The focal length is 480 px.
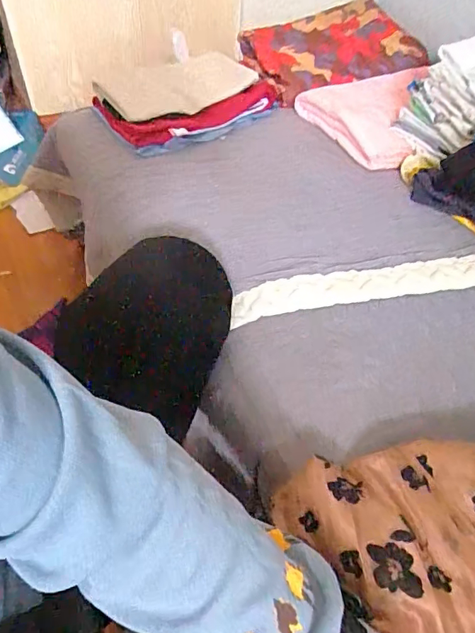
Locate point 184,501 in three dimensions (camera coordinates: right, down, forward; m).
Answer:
(-0.028, 0.097, 0.249)

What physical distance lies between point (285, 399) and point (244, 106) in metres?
0.57

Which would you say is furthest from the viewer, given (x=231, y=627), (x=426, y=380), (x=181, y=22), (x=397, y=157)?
(x=181, y=22)

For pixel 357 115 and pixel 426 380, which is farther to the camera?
pixel 357 115

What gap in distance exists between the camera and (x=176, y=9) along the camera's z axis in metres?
1.28

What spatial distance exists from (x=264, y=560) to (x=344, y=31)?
1001 millimetres

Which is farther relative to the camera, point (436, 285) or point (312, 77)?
point (312, 77)

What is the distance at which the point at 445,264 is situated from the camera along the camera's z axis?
603mm

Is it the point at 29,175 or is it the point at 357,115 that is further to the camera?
the point at 29,175

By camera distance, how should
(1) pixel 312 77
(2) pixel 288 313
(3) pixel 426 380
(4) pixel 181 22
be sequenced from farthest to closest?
1. (4) pixel 181 22
2. (1) pixel 312 77
3. (2) pixel 288 313
4. (3) pixel 426 380

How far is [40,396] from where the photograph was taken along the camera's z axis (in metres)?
0.22

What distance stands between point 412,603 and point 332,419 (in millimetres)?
174

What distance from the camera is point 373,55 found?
3.026 feet

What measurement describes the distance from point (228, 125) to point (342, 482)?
2.108 ft

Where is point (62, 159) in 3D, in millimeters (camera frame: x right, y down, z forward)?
(-361, -326, 984)

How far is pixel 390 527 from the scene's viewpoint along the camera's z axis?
0.37m

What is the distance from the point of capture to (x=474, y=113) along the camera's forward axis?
0.67 m

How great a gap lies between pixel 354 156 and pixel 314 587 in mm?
639

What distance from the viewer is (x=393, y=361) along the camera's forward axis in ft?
1.64

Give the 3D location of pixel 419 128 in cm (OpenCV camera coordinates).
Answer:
(28.2, -29.1, 73.7)

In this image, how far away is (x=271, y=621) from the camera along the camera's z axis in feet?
0.81

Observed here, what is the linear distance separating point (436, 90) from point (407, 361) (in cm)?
46.9

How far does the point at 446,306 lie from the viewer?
556 millimetres
